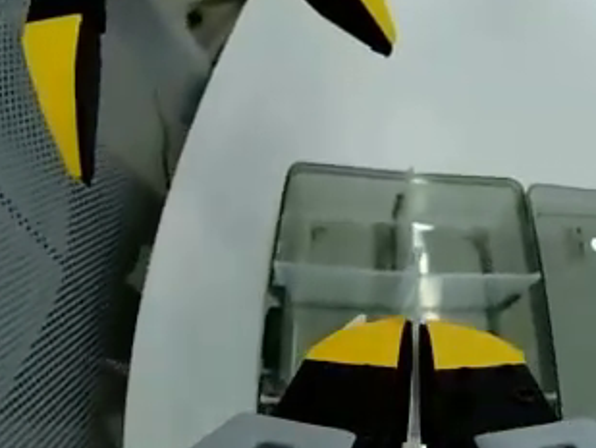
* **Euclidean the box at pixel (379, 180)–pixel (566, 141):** 16.4 cm
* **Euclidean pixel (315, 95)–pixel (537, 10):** 26.0 cm
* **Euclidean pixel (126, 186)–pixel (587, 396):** 27.9 cm
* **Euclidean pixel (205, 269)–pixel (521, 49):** 30.6 cm
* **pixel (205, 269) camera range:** 22.3 cm
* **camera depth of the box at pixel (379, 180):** 19.1 cm
